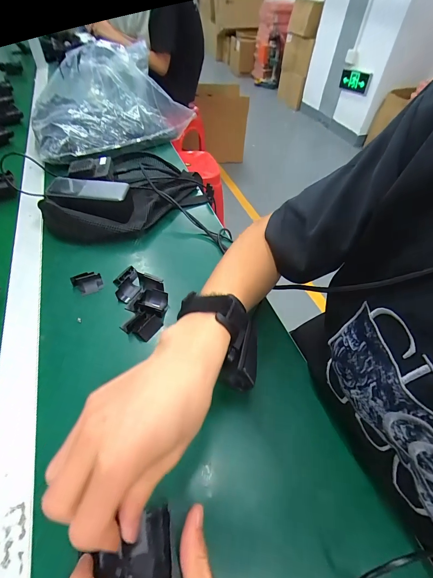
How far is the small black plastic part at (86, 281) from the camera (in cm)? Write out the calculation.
Opposite edges: (71, 283), (103, 283)
Actual span: about 4.5 cm
Span in pixels = 103 - 71 = 32 px
Focal length: about 290 px
Depth = focal length * actual span / span in pixels = 290 * 4.5 / 32 = 40.8 cm
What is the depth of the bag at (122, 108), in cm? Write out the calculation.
Opposite edges: (31, 114), (193, 114)
Actual span: about 38.6 cm
Span in pixels = 193 - 31 = 162 px
Depth = focal length * actual span / span in pixels = 290 * 38.6 / 162 = 69.1 cm
